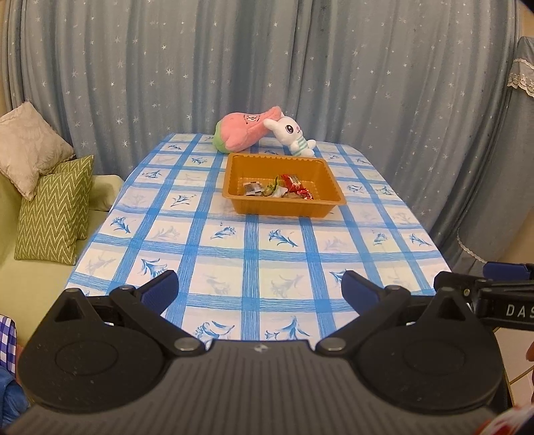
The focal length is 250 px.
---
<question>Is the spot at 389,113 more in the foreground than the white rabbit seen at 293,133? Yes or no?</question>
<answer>no</answer>
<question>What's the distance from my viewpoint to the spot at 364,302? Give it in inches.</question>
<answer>approx. 4.1 inches</answer>
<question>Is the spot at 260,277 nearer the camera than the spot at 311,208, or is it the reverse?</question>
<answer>the spot at 260,277</answer>
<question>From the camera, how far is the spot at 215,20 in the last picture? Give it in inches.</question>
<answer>approx. 28.6 inches</answer>
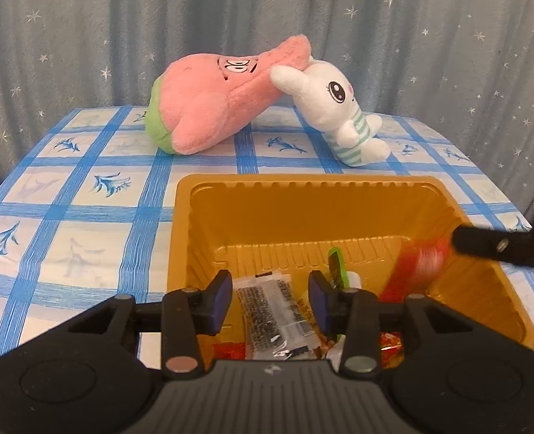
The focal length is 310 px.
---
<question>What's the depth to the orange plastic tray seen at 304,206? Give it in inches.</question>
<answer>approx. 10.9 inches</answer>
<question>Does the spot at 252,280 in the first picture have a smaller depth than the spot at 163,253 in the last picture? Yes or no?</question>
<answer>no</answer>
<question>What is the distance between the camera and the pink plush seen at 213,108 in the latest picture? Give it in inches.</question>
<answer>approx. 13.1 inches</answer>
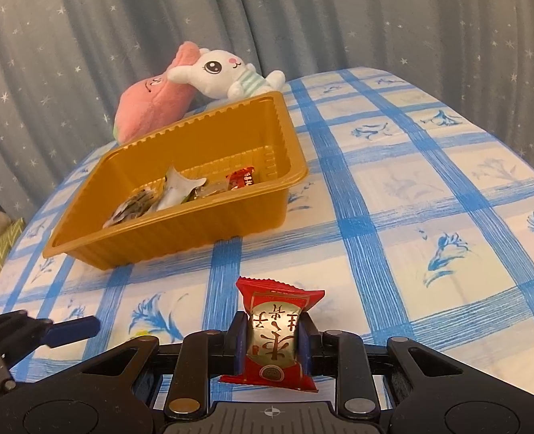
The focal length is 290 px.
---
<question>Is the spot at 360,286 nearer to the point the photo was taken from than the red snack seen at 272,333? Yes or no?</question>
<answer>no</answer>
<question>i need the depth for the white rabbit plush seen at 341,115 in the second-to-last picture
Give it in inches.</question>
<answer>approx. 14.0 inches</answer>
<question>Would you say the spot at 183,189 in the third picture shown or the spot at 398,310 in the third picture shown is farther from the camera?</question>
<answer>the spot at 183,189 in the third picture shown</answer>
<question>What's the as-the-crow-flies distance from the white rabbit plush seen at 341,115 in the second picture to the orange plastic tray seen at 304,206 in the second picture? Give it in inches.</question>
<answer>approx. 6.0 inches</answer>
